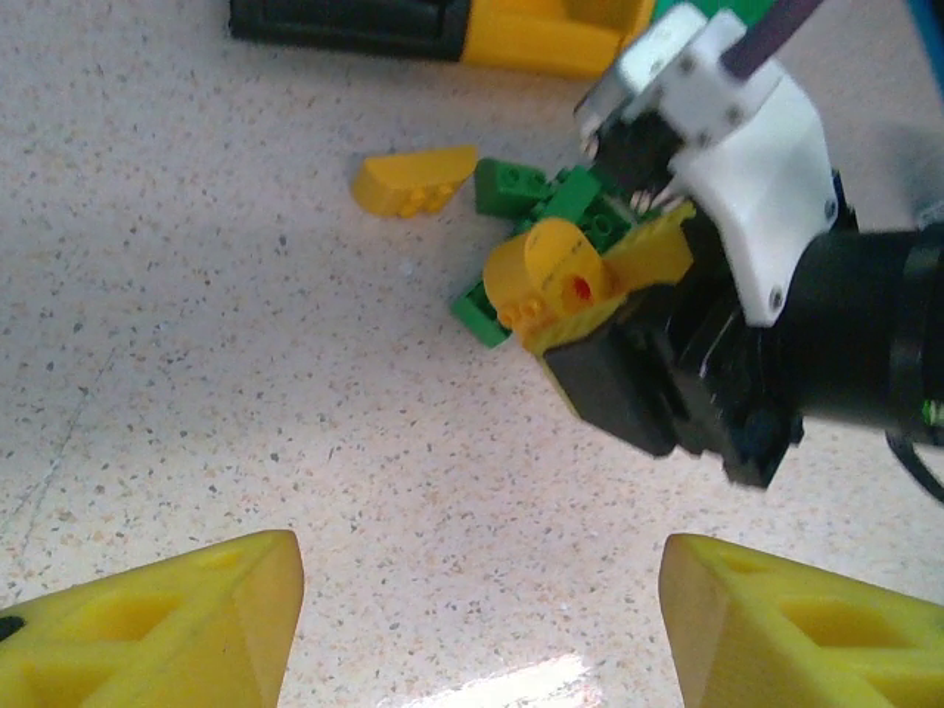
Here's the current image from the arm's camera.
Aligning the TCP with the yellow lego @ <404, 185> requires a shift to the left.
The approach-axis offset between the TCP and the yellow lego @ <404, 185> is 0.221 meters.
